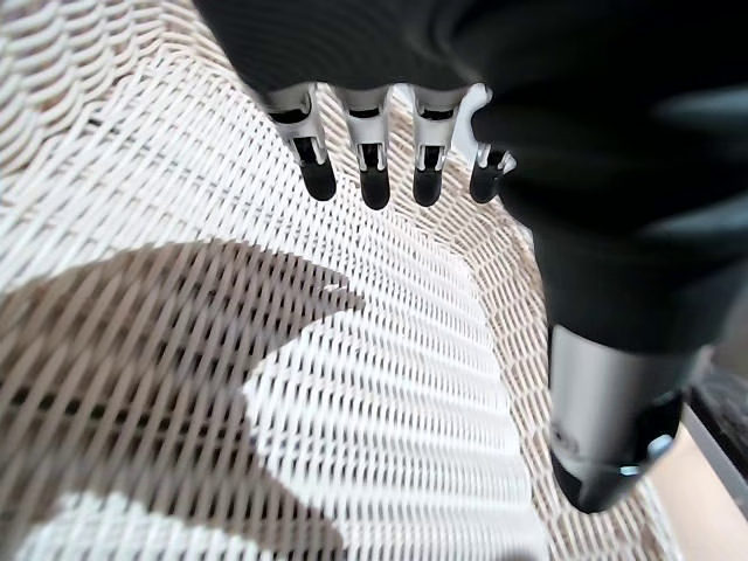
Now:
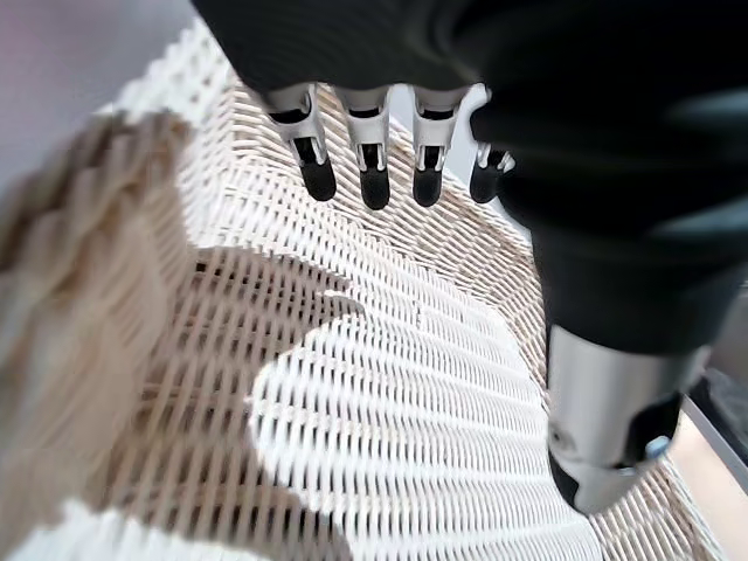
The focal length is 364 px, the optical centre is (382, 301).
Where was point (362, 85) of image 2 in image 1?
on the gripper
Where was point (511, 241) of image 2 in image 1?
hidden
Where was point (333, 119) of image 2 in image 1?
hidden
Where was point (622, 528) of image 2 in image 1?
hidden
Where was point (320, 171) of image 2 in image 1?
on the gripper
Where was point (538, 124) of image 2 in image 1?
on the gripper
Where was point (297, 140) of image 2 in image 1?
on the gripper
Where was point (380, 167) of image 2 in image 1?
on the gripper
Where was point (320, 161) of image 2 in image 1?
on the gripper
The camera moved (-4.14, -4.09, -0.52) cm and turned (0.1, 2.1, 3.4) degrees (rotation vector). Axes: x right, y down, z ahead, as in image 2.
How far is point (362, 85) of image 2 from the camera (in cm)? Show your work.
Match in image 1: it moves with the camera, so can't triangulate
Depth by eye ≈ 7.3 cm
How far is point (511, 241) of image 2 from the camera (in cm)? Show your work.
Match in image 1: hidden, so can't triangulate
Depth by eye ≈ 30.1 cm
